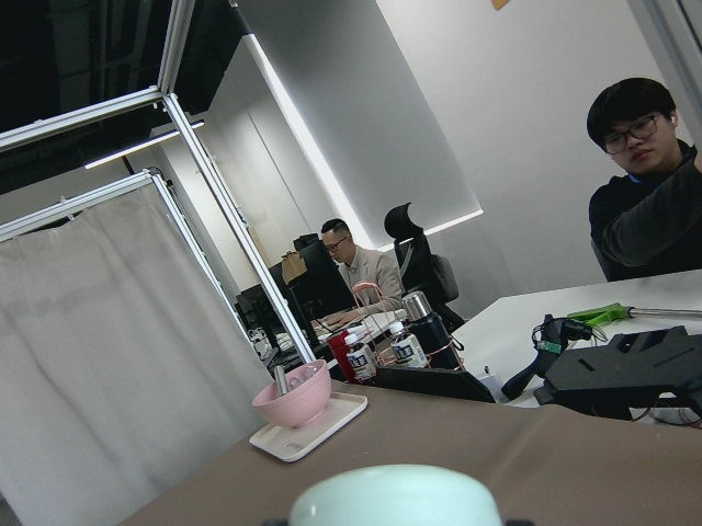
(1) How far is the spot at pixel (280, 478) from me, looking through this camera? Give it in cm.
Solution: approx. 96.4 centimetres
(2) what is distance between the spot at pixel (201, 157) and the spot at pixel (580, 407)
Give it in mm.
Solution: approx. 1135 millimetres
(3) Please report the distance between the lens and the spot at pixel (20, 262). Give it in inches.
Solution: approx. 68.2 inches
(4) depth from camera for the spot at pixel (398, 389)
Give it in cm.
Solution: approx. 110.0 centimetres
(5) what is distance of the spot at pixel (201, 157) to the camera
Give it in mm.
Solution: approx. 1409 millimetres
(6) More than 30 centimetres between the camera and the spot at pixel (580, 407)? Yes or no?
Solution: yes
